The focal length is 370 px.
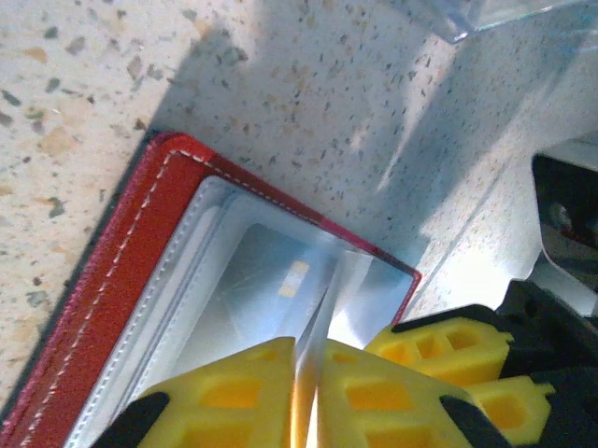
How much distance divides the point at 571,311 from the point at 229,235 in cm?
12.5

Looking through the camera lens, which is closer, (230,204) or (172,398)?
(172,398)

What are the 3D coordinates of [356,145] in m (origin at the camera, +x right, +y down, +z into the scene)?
(0.018, -0.025, 0.115)

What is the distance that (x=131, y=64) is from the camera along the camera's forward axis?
0.062 meters

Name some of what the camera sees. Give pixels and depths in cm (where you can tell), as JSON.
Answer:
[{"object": "clear plastic tray", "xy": [495, 14]}, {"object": "bluish credit card", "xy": [271, 280], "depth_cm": 10.5}, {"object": "thin pale sheet", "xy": [332, 299]}]

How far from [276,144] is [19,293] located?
0.200ft

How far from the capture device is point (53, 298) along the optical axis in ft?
0.223

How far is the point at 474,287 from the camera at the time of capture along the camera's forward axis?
0.313 meters

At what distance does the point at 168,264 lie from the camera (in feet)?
0.258

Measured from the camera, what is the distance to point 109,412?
0.271 feet

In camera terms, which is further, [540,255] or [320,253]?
[540,255]

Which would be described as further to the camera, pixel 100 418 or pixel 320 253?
pixel 320 253

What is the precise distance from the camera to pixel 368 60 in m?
0.103

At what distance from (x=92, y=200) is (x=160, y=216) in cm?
1.2

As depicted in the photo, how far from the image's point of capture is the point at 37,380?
0.069m

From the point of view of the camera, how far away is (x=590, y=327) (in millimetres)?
122

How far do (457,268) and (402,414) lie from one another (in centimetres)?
21.6

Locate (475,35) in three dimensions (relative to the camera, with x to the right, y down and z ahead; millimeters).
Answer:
(69, -74, 141)
